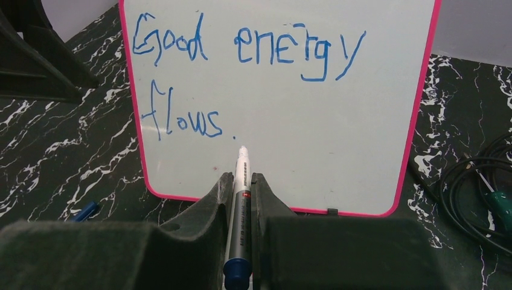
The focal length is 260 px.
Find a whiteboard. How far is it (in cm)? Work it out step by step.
Position in the image: (281, 77)
Edge pixels: (134, 108), (418, 108)
Size in pixels = 418 - 134 = 284 px
Real size ≈ 35.3 cm
Depth = focal length · real size / size in pixels = 260 · 35.3 / 284 = 32.3 cm
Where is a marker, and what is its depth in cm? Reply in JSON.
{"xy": [237, 265], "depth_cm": 8.8}
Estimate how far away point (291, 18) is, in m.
0.282
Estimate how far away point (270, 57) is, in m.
0.303
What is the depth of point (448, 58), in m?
0.538
